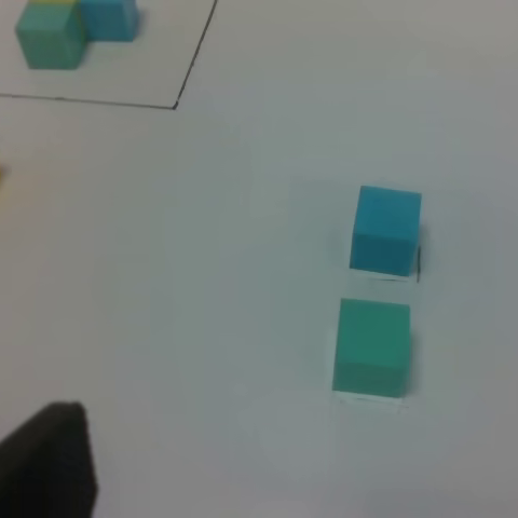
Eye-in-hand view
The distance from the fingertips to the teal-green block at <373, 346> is 24.6 cm.
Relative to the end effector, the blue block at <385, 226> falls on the right.
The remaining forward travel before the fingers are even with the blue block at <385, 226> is 28.8 cm.
